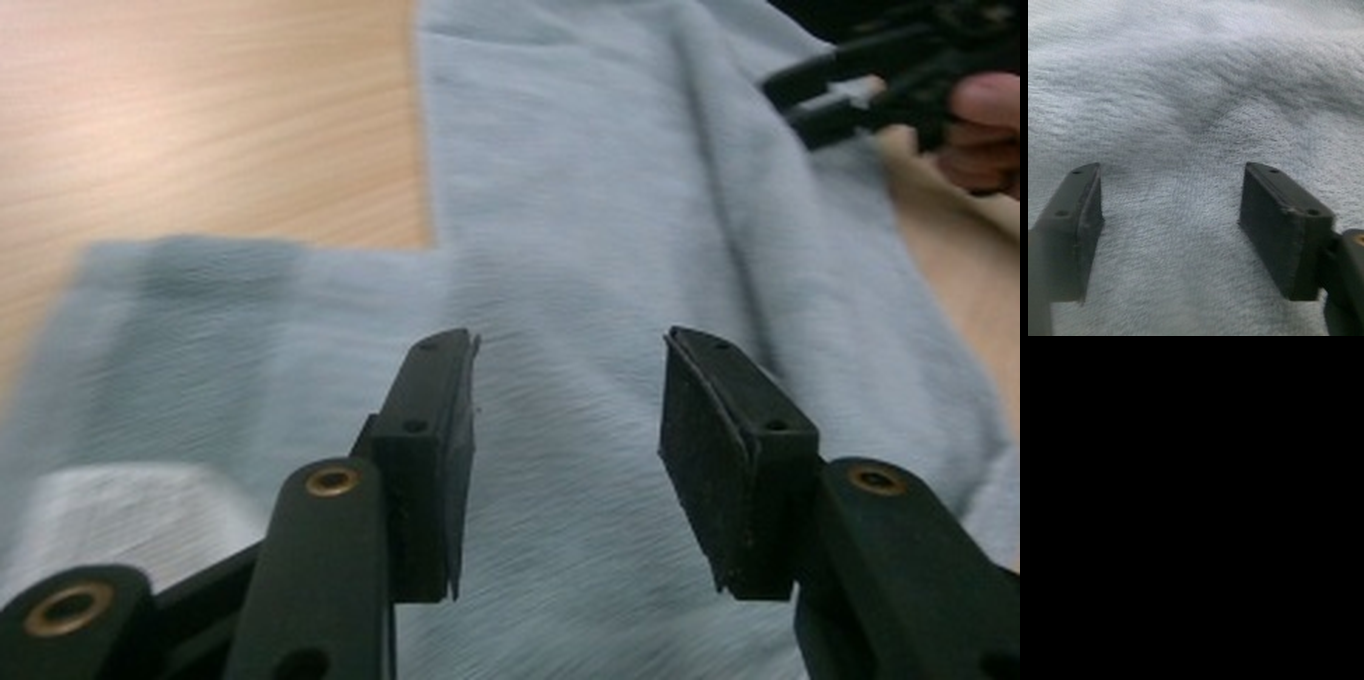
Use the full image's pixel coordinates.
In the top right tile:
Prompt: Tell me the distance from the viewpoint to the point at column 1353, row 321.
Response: 69 mm

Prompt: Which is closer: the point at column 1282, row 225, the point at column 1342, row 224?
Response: the point at column 1282, row 225

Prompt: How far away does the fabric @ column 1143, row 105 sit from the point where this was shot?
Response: 122 mm

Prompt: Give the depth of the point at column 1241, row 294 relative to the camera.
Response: 92 mm

